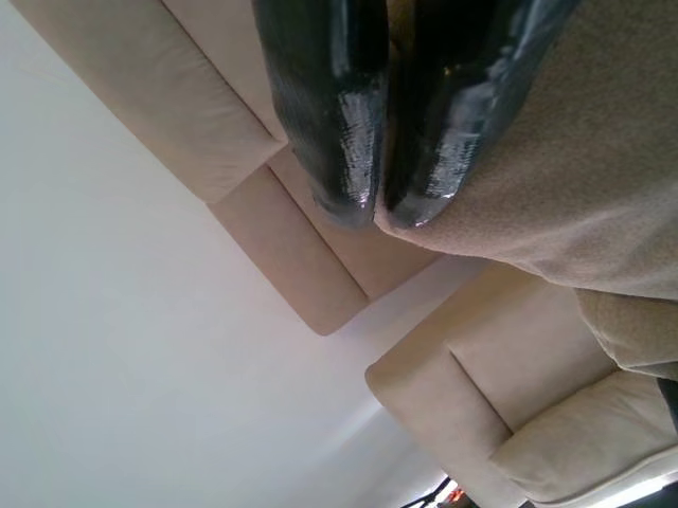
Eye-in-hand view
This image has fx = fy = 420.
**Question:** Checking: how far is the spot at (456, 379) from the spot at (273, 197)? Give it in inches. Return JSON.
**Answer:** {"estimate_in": 25.3}

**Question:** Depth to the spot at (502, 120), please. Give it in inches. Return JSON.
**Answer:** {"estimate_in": 2.5}

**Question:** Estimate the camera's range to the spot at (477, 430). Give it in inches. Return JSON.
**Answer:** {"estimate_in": 39.2}

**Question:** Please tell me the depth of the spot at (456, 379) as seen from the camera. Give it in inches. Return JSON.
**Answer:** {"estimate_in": 38.1}

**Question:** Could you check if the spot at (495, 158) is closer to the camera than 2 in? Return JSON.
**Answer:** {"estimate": false}

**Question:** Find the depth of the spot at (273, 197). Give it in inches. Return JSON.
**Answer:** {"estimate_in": 44.4}

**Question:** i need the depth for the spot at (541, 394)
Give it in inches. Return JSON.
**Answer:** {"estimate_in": 38.4}

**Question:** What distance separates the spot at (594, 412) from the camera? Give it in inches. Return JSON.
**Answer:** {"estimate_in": 36.3}

